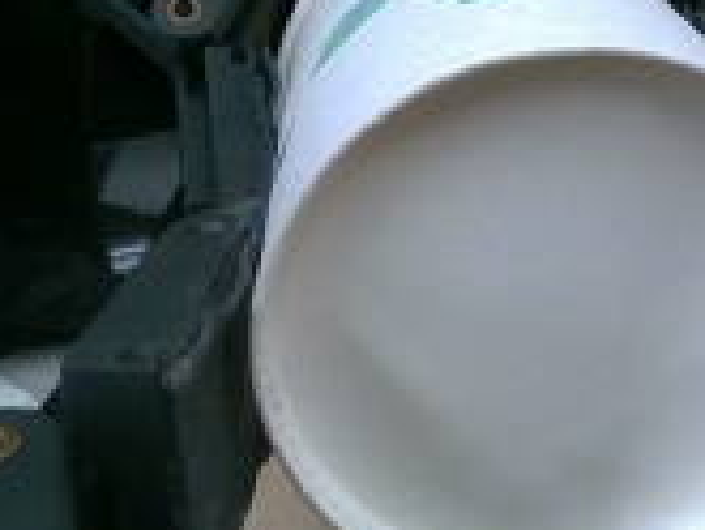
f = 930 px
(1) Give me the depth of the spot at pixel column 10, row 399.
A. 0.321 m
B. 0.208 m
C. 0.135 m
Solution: A
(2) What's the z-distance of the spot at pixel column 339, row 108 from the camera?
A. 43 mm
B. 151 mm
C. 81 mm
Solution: C
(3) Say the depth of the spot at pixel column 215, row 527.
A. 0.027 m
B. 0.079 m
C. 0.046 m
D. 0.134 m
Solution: B
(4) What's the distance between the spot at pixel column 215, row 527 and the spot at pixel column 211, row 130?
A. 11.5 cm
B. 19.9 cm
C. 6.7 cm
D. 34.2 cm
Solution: C
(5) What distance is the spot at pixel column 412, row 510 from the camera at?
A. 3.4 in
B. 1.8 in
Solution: A
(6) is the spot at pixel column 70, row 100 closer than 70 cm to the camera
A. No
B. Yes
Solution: B
